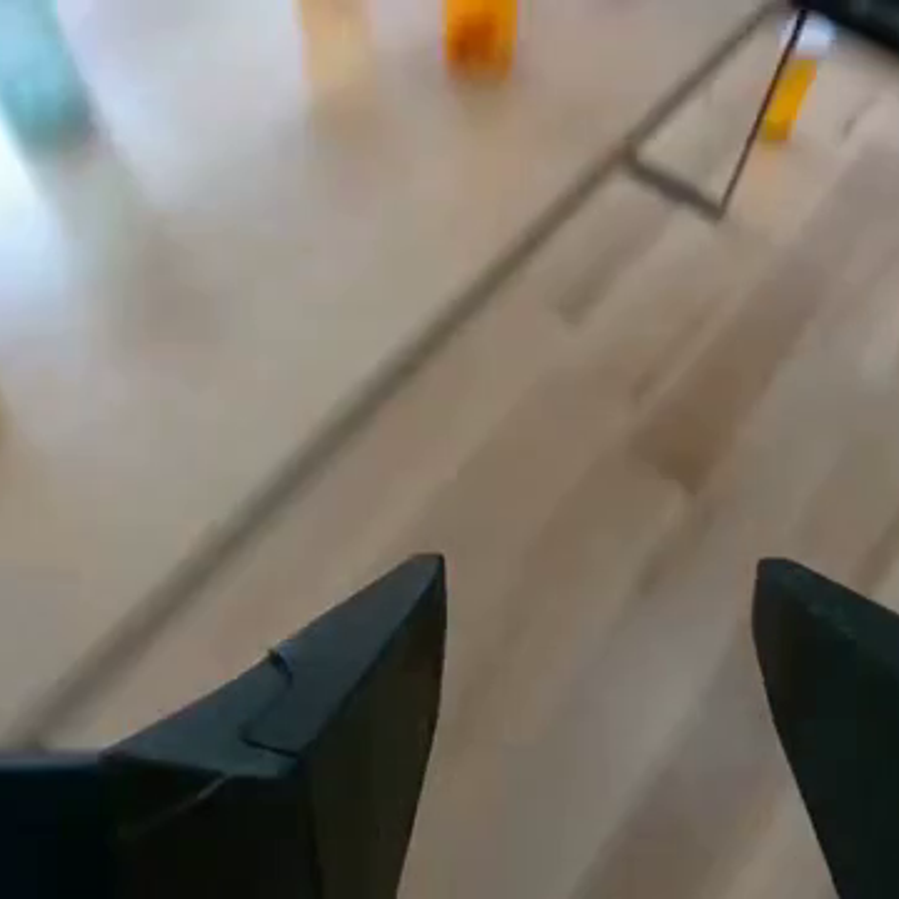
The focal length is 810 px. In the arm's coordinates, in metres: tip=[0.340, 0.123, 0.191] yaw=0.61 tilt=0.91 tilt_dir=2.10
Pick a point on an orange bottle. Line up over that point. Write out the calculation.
Orange bottle: pixel (490, 53)
Where the gripper would land: (513, 820)
Error right in the picture ≈ -0.022 m
Error up in the picture ≈ 0.201 m
Picture right, in the arm's axes = (cos(yaw), sin(yaw)) = (cos(0.61), sin(0.61)) = (0.820, 0.573)
Picture up, in the arm's axes = (-sin(yaw), cos(yaw)) = (-0.573, 0.820)
Move = error right × picture right + error up × picture up = -0.022 × (0.820, 0.573) + 0.201 × (-0.573, 0.820) = (-0.133, 0.152) m
New position = tip + move = (0.340, 0.123) + (-0.133, 0.152) = (0.207, 0.275) m
Length of the move = √((-0.133)² + 0.152²) = 0.202 m
Lined up before moving (within 0.02 m)? 0.202 ≥ 0.02, so no
